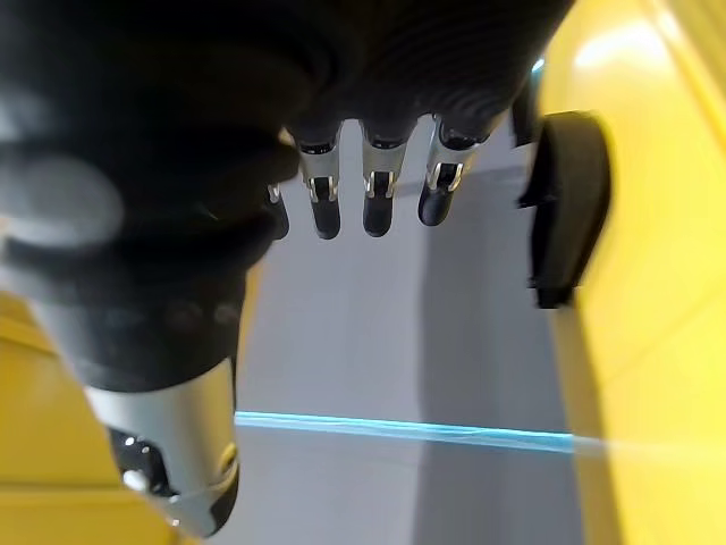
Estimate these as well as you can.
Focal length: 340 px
Input: How far from the camera would you say the point at (70, 268) is? (Unit: centimetres) Number only.
Output: 4.9
Input: Camera distance of the point at (445, 84)? (Unit: centimetres) Number only.
Output: 6.1
Input: Where along the depth axis is the point at (136, 363), counting from the camera? (Unit: centimetres) Number only.
Output: 5.9
Input: Of the point at (424, 70) and the point at (458, 153), is the latter farther from the camera?
Output: yep
Input: What is the depth value of the point at (132, 438)? (Unit: centimetres) Number only.
Output: 6.8
Input: What's the camera's distance to the point at (439, 101)? (Unit: centimetres) Number only.
Output: 6.4
